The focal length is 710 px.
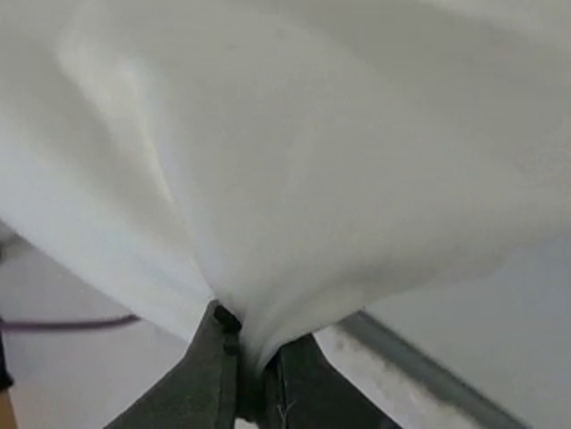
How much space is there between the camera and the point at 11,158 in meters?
0.173

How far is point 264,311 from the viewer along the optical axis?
130 millimetres

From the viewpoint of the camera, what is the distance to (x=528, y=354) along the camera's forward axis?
319mm

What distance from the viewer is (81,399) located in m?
0.741

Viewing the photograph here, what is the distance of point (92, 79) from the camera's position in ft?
0.596

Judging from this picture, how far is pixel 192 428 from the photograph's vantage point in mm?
81

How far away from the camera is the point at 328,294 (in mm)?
138

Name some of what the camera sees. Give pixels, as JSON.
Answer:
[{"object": "white t-shirt", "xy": [269, 93]}, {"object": "purple cable", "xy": [20, 328]}]

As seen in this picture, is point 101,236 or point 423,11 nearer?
point 101,236

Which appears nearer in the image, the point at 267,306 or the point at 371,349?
the point at 267,306

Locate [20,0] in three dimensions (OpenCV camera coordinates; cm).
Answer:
(-7.6, -6.1, 19.7)

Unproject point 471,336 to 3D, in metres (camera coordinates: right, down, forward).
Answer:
(0.088, 0.058, 0.338)

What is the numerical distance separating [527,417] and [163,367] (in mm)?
317

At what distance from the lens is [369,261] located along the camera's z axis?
15.1 centimetres

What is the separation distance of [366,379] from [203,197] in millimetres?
271

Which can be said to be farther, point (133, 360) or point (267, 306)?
point (133, 360)

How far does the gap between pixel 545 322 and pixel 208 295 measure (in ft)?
0.682

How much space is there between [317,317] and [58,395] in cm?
73.3
